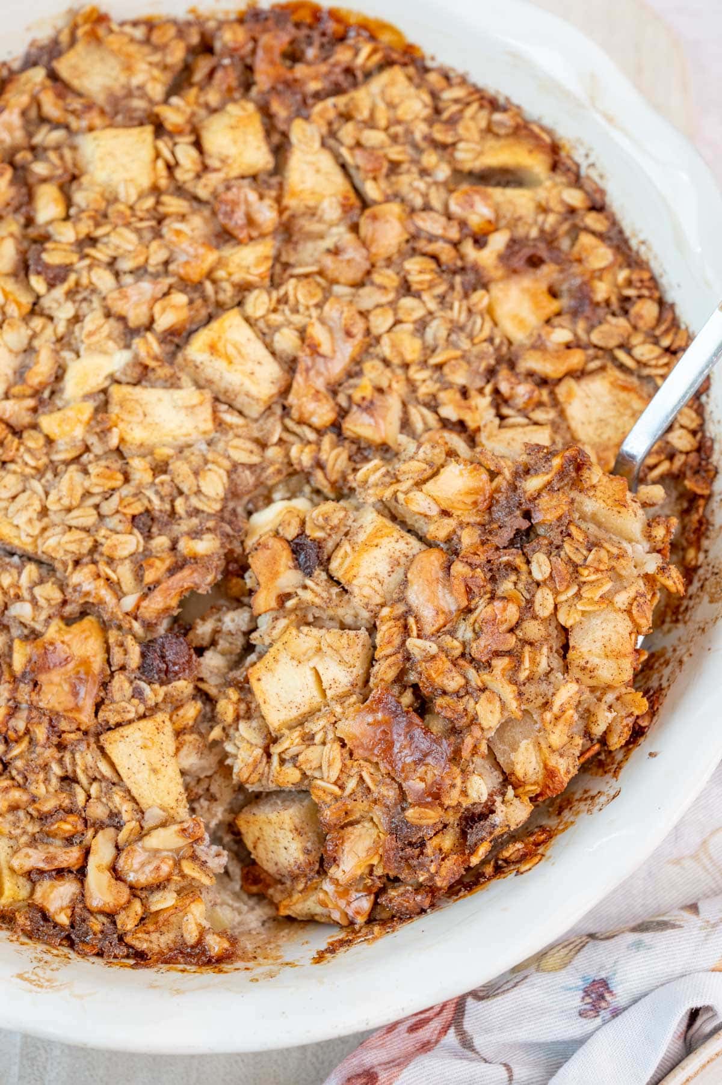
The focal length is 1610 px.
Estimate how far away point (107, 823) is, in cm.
35.5
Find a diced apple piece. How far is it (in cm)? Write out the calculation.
Position in the image: (308, 672)
Edge pixels: (256, 700), (369, 639)
Size in pixels = √((369 - 256)² + (700 - 639)²) = 128 px
Physical size ≈ 2.9 cm
Depth = focal length × physical size / size in pixels = 1610 × 2.9 / 128 = 36.5 cm
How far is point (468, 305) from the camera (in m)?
0.39
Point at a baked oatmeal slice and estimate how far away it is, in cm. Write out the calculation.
Position in the image: (440, 669)
Edge pixels: (271, 894), (596, 469)
Size in pixels = √((596 - 271)² + (894 - 469)²) = 535 px
Physical size ≈ 11.8 cm
Depth = focal length × physical size / size in pixels = 1610 × 11.8 / 535 = 35.5 cm
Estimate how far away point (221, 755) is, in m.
0.37
